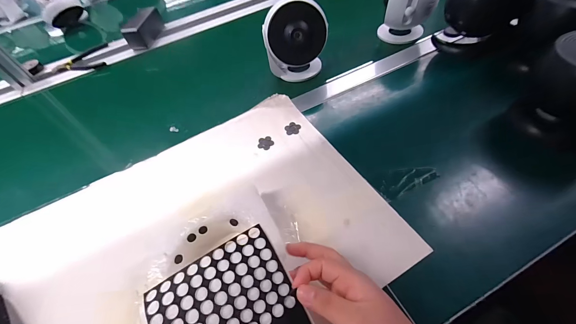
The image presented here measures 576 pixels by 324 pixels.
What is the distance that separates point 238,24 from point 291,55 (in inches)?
31.17

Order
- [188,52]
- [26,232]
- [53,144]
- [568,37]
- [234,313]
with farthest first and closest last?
[188,52], [53,144], [26,232], [568,37], [234,313]

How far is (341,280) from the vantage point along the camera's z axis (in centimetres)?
23.4

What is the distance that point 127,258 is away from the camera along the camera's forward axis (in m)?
0.363

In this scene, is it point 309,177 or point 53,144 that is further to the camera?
point 53,144

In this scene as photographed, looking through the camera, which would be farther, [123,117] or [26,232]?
[123,117]

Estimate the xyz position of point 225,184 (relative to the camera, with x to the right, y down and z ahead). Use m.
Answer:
(-0.087, 0.031, 0.371)

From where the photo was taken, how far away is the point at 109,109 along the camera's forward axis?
40.13 inches

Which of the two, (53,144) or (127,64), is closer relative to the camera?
(53,144)

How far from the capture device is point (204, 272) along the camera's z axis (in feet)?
0.762

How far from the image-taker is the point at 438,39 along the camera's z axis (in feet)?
1.777

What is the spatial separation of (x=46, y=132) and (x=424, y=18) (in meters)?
1.067

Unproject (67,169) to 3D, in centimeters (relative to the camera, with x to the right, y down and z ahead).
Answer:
(-76.5, 2.6, 91.4)

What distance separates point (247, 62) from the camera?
4.035 ft

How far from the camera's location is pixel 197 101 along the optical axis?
1.222m

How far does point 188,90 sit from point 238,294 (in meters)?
1.130

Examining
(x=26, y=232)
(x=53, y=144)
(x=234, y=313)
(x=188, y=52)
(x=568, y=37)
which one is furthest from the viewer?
(x=188, y=52)

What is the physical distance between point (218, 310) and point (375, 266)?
0.174 meters

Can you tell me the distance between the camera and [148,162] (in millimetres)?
438

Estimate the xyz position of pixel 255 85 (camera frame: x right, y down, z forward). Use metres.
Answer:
(-0.157, -0.373, 1.282)

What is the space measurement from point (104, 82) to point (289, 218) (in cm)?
99.3

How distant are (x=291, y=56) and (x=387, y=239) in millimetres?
359

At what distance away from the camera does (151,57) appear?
41.65 inches
